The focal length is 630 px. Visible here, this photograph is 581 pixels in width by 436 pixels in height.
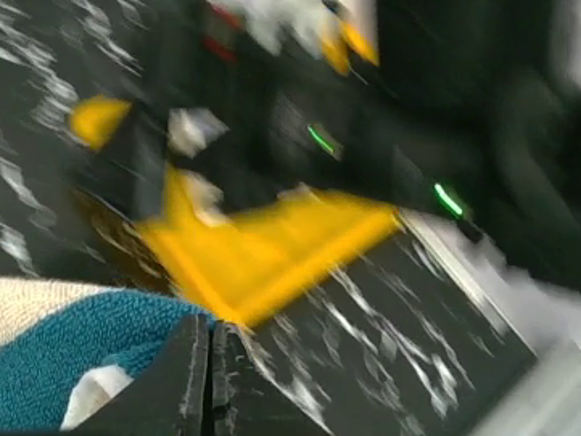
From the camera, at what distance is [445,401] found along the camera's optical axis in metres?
0.636

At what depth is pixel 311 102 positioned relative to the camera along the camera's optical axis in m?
0.278

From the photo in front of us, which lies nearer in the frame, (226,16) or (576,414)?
(226,16)

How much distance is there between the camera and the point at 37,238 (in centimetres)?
55.6

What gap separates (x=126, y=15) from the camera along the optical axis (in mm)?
741

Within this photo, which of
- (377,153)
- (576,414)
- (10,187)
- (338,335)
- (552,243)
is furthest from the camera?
(576,414)

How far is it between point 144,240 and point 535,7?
1.488ft

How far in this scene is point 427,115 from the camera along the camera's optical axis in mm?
245

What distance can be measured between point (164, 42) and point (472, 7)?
0.399ft

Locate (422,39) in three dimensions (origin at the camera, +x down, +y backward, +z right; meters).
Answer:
(-0.060, -0.221, 0.044)

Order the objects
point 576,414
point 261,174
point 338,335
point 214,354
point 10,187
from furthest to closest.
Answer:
point 576,414
point 338,335
point 10,187
point 261,174
point 214,354

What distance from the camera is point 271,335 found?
0.597 meters

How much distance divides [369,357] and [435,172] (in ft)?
1.342

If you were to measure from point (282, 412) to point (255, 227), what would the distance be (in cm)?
55.8

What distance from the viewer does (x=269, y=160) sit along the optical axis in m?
0.295

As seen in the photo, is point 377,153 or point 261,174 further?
point 261,174

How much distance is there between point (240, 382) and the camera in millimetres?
100

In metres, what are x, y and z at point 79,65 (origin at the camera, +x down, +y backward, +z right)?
(-0.167, -0.677, -0.232)

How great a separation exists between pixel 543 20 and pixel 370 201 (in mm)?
99

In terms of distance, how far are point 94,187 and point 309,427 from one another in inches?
10.26

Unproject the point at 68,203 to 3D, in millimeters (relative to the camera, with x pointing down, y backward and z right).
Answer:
(-14, -587, -214)

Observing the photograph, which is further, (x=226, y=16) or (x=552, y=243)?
(x=226, y=16)

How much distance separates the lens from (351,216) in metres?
0.685
